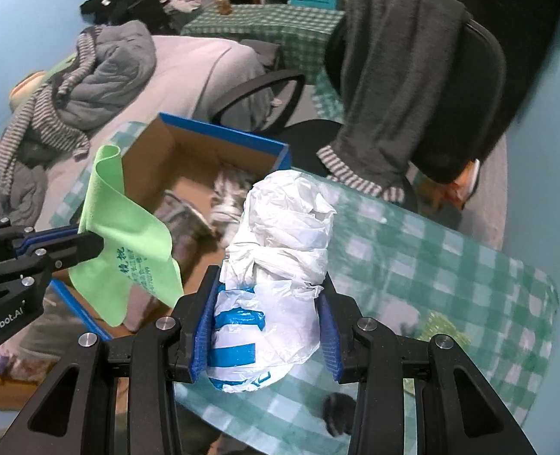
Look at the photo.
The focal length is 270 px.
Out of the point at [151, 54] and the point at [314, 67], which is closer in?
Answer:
point at [151, 54]
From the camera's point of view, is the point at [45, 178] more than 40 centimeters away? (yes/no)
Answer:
Yes
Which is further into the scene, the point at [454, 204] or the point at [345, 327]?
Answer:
point at [454, 204]
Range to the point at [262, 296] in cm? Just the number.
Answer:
10.2
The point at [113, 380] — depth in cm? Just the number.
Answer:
6.4
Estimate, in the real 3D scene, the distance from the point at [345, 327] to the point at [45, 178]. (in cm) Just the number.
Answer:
133.2
